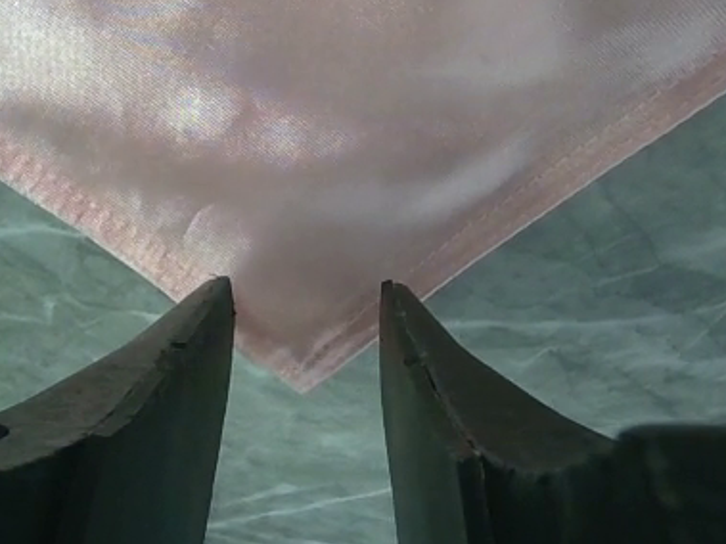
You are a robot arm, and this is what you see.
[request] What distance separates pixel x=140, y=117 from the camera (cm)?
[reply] It's 14.1 centimeters away.
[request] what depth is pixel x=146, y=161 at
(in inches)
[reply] Its depth is about 5.9 inches.
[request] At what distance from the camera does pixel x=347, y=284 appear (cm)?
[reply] Close to 16.8 centimeters.
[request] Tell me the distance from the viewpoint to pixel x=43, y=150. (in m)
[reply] Close to 0.151 meters.
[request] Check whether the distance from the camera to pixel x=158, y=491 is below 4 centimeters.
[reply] no
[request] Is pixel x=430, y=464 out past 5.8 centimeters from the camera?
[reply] yes
